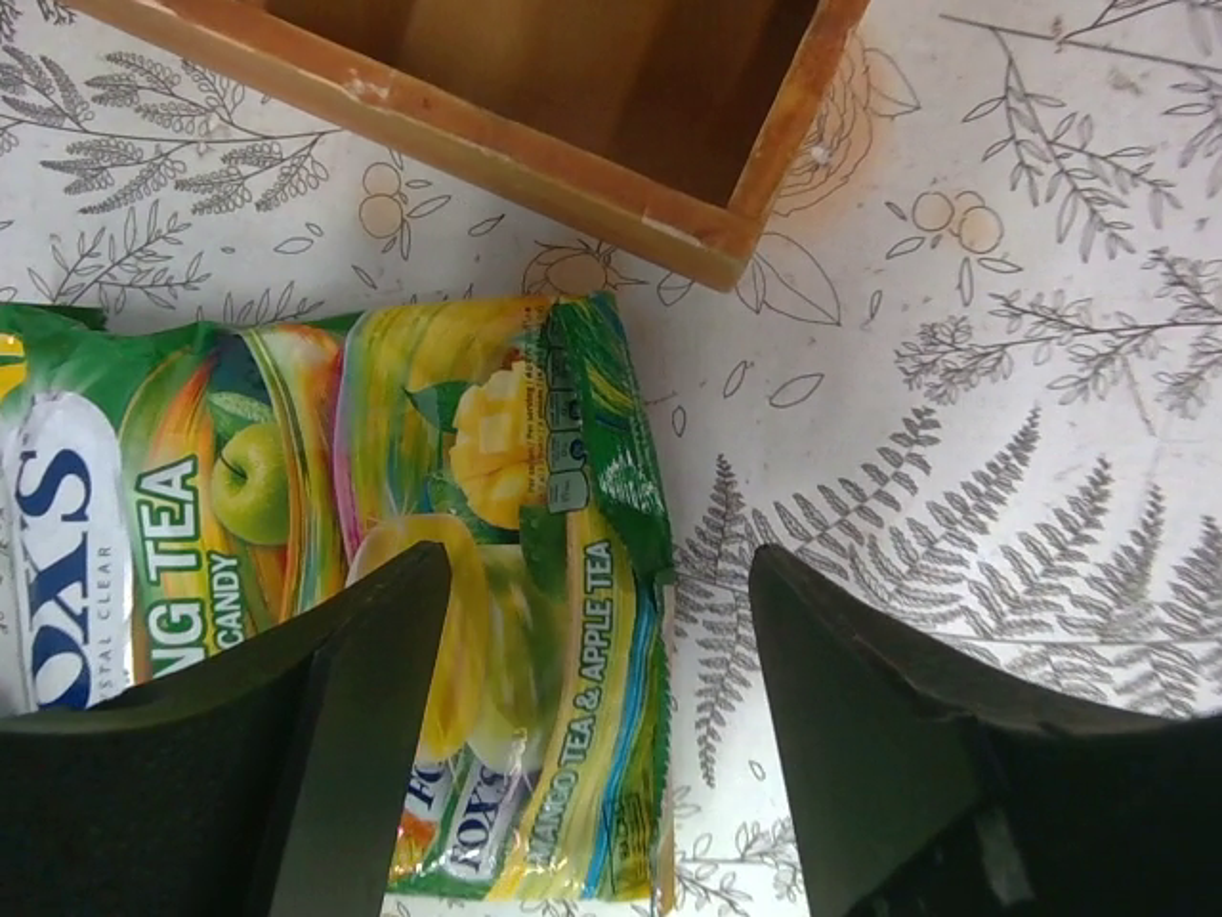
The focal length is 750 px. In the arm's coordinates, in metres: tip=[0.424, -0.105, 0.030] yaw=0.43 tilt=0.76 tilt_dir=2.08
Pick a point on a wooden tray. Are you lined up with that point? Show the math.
Wooden tray: pixel (646, 123)
Where the gripper would land if lowered vertically: (597, 559)
Error right in the picture: about 0.009 m
Error up in the picture: about 0.091 m
Picture right, in the arm's axes = (cos(yaw), sin(yaw)) = (cos(0.43), sin(0.43)) = (0.909, 0.417)
Picture up, in the arm's axes = (-sin(yaw), cos(yaw)) = (-0.417, 0.909)
Move = error right * picture right + error up * picture up = 0.009 * (0.909, 0.417) + 0.091 * (-0.417, 0.909) = (-0.030, 0.086) m
Target = tip + move = (0.424, -0.105) + (-0.030, 0.086) = (0.394, -0.019) m
Length of the move = sqrt((-0.030)^2 + 0.086^2) = 0.091 m
Lined up (within 0.02 m)? 0.091 >= 0.02, so no
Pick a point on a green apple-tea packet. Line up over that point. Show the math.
Green apple-tea packet: pixel (205, 476)
Where the gripper would land if lowered vertically: (597, 559)
Error right in the picture: about -0.077 m
Error up in the picture: about 0.018 m
Picture right, in the arm's axes = (cos(yaw), sin(yaw)) = (cos(0.43), sin(0.43)) = (0.909, 0.417)
Picture up, in the arm's axes = (-sin(yaw), cos(yaw)) = (-0.417, 0.909)
Move = error right * picture right + error up * picture up = -0.077 * (0.909, 0.417) + 0.018 * (-0.417, 0.909) = (-0.077, -0.016) m
Target = tip + move = (0.424, -0.105) + (-0.077, -0.016) = (0.347, -0.121) m
Length of the move = sqrt((-0.077)^2 + (-0.016)^2) = 0.079 m
Lined up before the move (within 0.02 m)? 0.079 >= 0.02, so no
